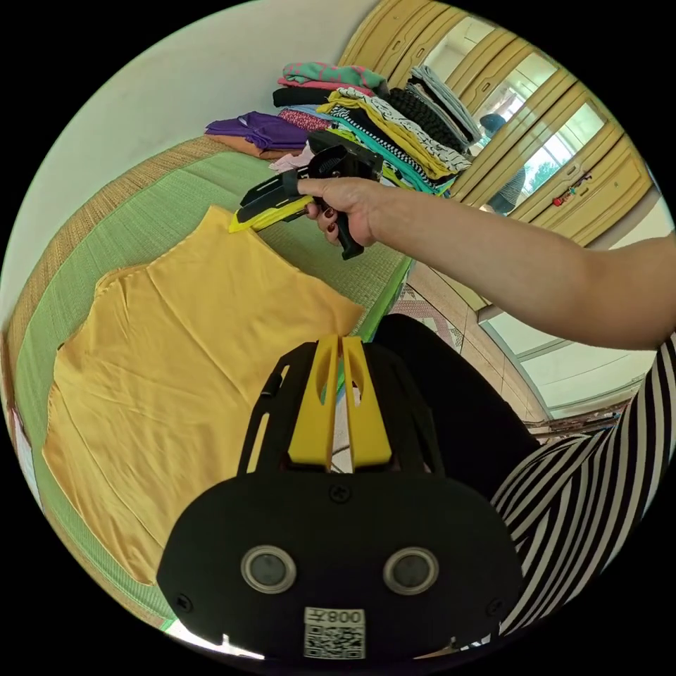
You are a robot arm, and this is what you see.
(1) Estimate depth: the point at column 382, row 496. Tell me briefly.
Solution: The point at column 382, row 496 has a depth from the camera of 4.6 centimetres.
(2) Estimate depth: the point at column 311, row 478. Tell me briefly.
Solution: The point at column 311, row 478 has a depth from the camera of 5.1 centimetres.
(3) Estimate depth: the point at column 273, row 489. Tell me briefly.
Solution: The point at column 273, row 489 has a depth from the camera of 4.8 centimetres.
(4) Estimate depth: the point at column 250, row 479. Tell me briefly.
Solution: The point at column 250, row 479 has a depth from the camera of 5.0 centimetres.
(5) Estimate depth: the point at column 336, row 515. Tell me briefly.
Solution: The point at column 336, row 515 has a depth from the camera of 4.2 centimetres.
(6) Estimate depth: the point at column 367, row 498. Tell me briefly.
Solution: The point at column 367, row 498 has a depth from the camera of 4.6 centimetres.
